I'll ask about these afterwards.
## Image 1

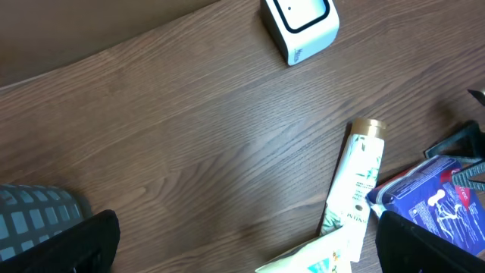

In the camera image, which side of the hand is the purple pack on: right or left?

Right

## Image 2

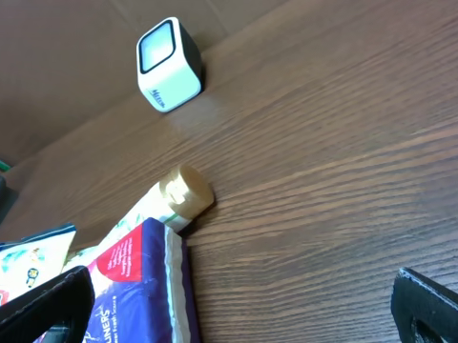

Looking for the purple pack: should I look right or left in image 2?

Left

